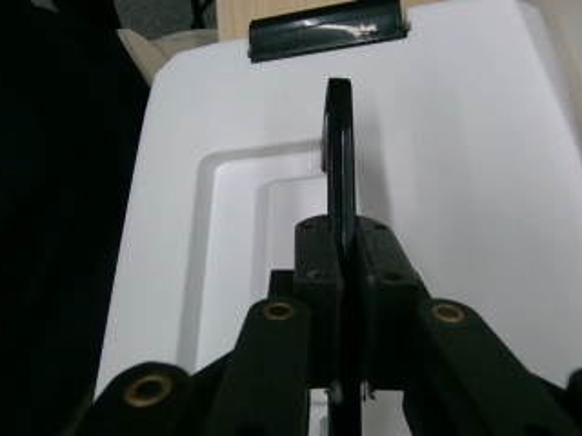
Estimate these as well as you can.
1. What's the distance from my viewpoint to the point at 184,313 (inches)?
It's roughly 5.5 inches from the lens.
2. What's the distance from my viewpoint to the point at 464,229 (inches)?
It's roughly 4.7 inches from the lens.
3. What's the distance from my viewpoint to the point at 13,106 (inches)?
It's roughly 10.1 inches from the lens.
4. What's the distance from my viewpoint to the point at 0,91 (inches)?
It's roughly 10.0 inches from the lens.
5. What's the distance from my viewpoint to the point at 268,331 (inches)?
It's roughly 2.6 inches from the lens.
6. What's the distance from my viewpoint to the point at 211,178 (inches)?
It's roughly 6.7 inches from the lens.
